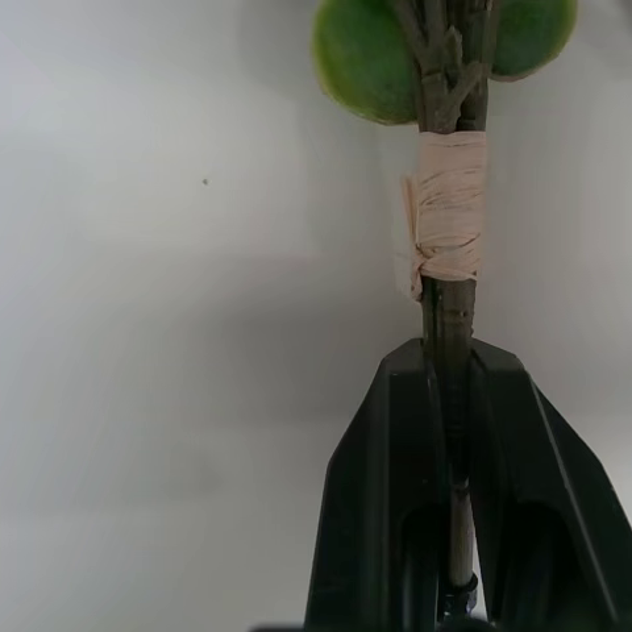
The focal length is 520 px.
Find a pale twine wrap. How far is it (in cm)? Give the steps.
Location: (445, 194)
Opposite edges: (445, 134), (445, 279)
Size in pixels = 279 − 134 = 145 px
True size ≈ 2.3 cm
Distance = focal length × true size / size in pixels = 520 × 2.3 / 145 = 8.2 cm
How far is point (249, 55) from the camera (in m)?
0.100
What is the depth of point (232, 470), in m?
0.106
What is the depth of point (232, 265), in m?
0.104
